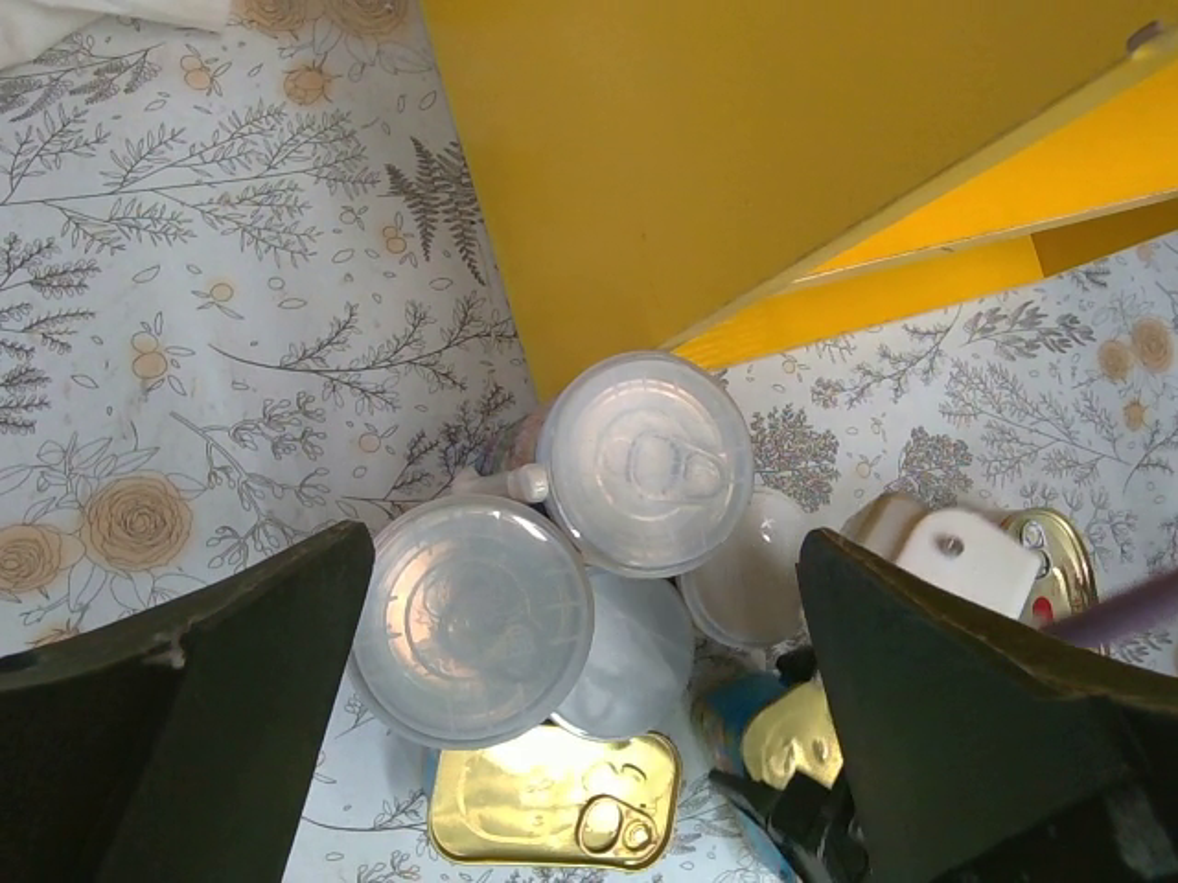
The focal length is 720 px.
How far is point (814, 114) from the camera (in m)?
0.129
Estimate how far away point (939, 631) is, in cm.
8.9
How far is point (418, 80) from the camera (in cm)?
34.4
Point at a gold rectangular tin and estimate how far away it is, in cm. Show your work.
Position in the image: (549, 795)
Opposite edges: (435, 790), (676, 803)
Size in the image = sqrt((676 - 435)**2 + (803 - 790)**2) = 241 px
Real size ~ 9.9 cm
Distance = focal length * real size / size in the image = 720 * 9.9 / 241 = 29.6 cm
